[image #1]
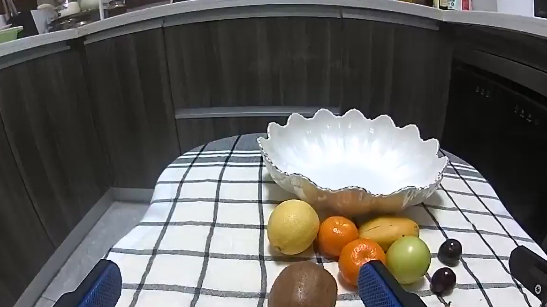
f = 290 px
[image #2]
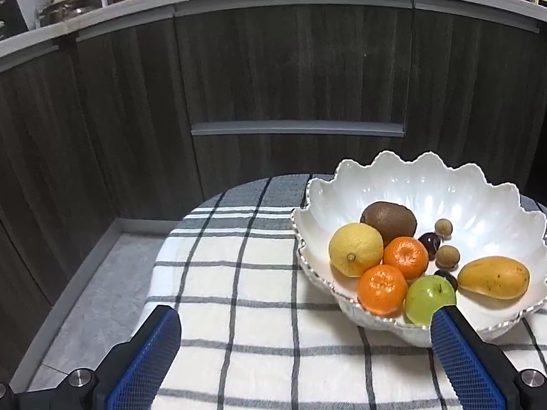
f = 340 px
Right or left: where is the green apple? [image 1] Right.
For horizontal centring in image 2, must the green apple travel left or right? Left.
